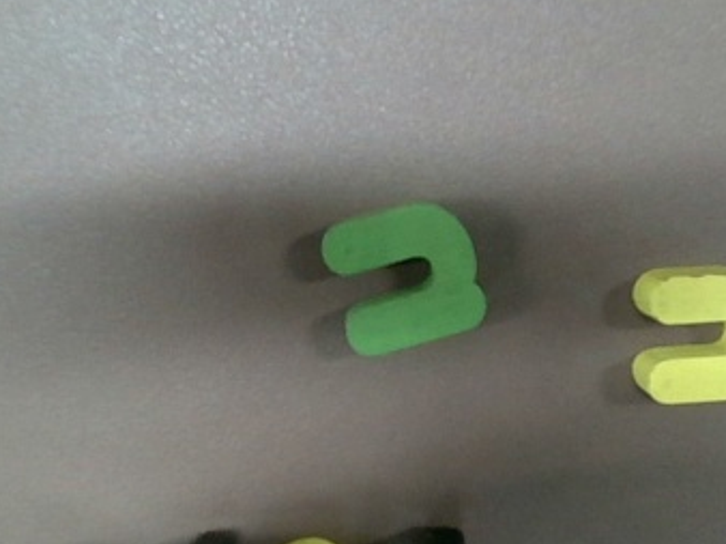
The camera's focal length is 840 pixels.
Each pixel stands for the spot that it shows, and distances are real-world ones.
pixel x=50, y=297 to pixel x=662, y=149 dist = 10.9cm
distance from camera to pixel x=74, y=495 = 14.9cm
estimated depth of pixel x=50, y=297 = 14.3cm
